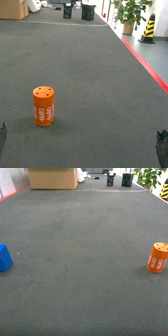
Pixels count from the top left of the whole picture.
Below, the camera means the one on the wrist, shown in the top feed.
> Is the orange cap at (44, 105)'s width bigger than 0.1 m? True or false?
false
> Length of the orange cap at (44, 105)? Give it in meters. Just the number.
0.086
